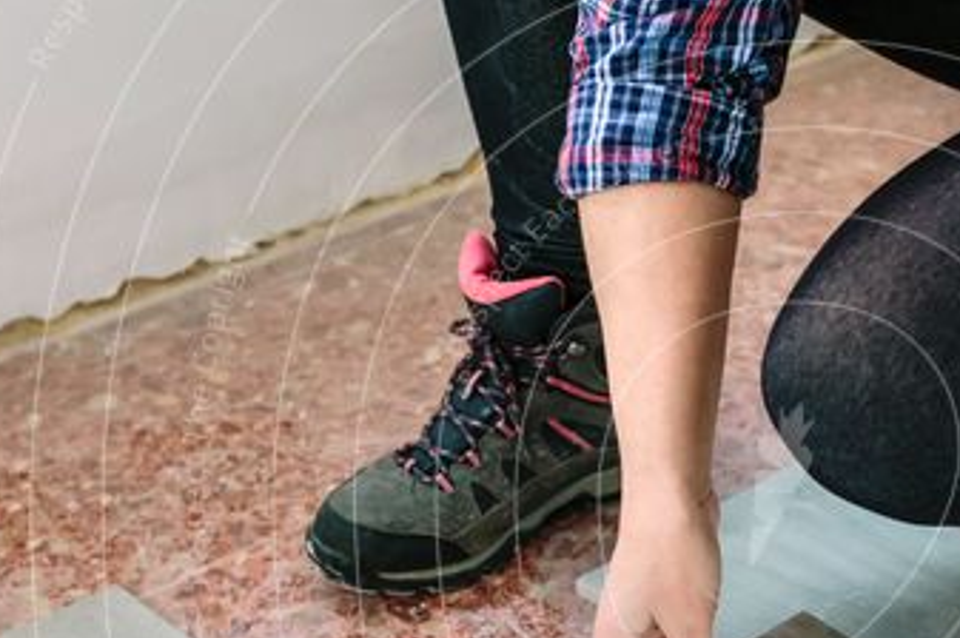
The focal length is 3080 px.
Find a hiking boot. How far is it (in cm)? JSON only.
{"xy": [482, 445], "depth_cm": 166.7}
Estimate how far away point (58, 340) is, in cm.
187.4
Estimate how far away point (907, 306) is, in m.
1.39
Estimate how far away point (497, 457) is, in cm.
167.0
